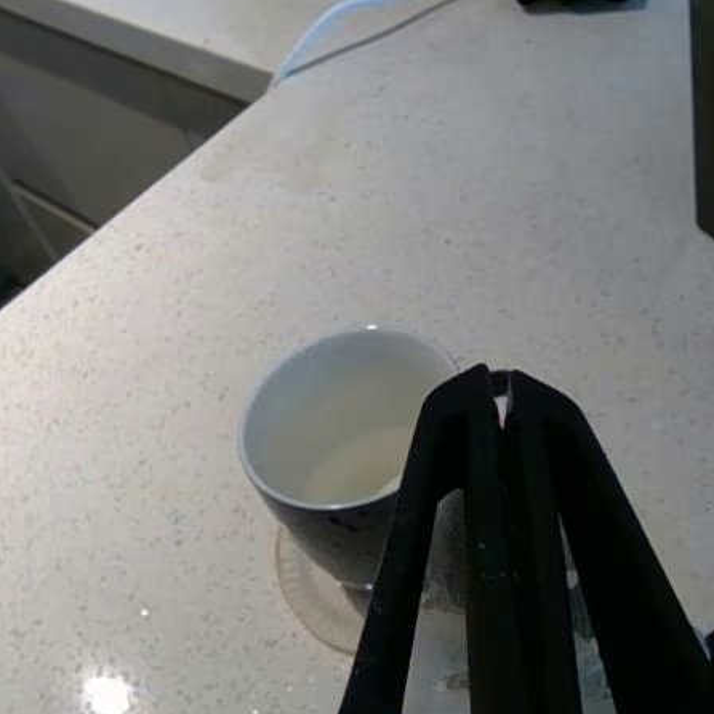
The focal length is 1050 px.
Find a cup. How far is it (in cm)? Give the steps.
Position in the image: (333, 410)
Endpoints: (293, 539), (376, 327)
Span in pixels = √((376 − 293)² + (539 − 327)²) = 228 px
Real span ≈ 9.4 cm
Distance from the camera = focal length × real span / span in pixels = 1050 × 9.4 / 228 = 43.3 cm
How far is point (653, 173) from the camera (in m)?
0.589
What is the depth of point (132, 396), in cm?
57.5
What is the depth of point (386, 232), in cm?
60.9
